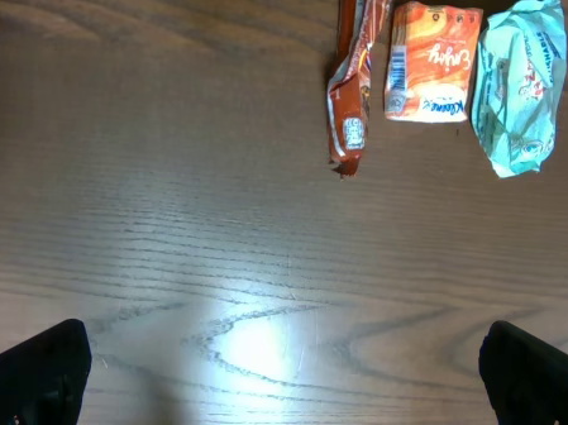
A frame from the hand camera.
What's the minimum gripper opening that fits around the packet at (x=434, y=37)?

Close to 5.3 cm.

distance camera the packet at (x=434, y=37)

The packet at (x=434, y=37) sits about 25.7 cm away.

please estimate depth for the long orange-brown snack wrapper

24.2 cm from the camera.

